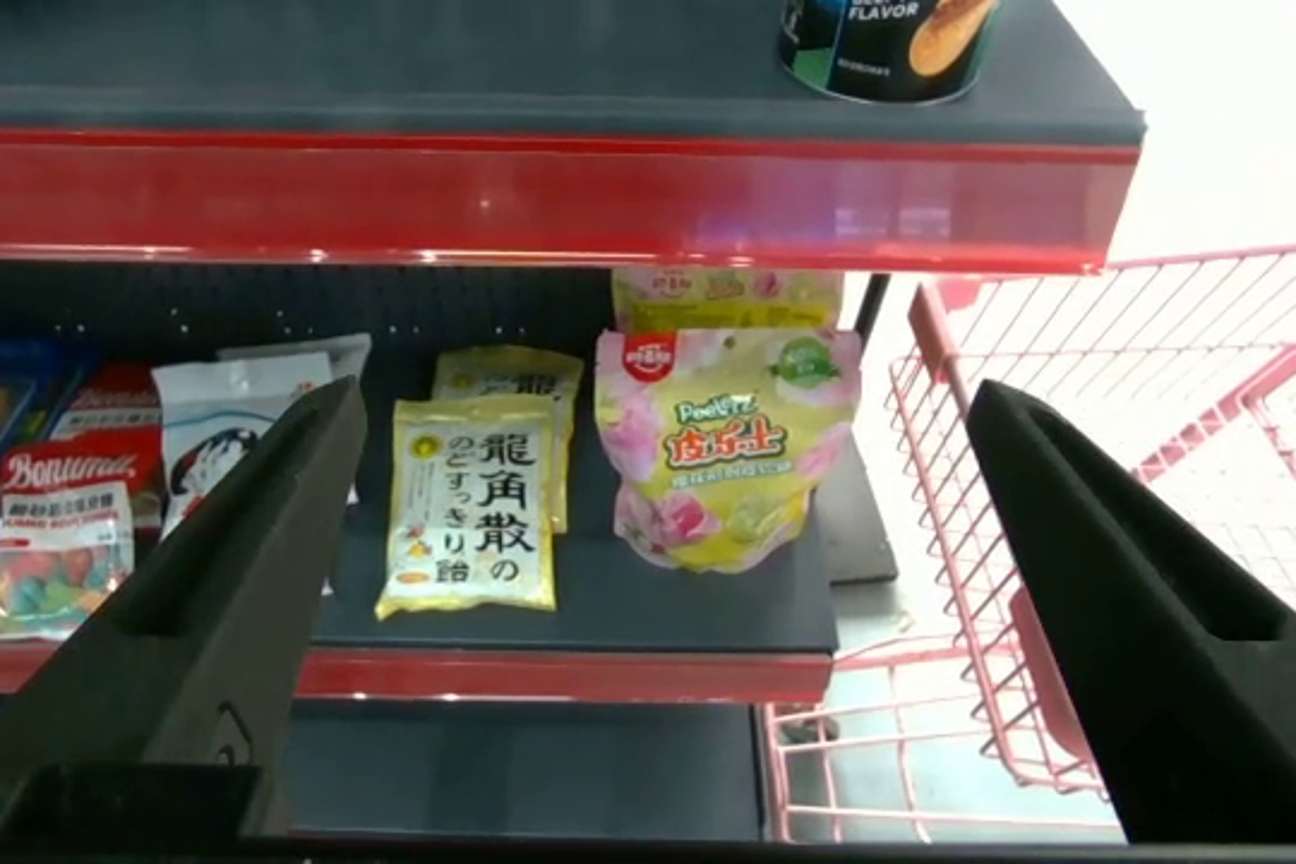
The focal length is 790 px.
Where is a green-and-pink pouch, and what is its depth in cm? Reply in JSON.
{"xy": [730, 445], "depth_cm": 52.9}
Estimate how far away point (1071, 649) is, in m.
0.097
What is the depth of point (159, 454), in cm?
63.0
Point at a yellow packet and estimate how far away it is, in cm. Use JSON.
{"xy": [466, 510], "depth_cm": 61.7}
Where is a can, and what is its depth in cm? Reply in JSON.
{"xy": [891, 37], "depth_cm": 22.9}
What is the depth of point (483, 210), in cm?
24.9
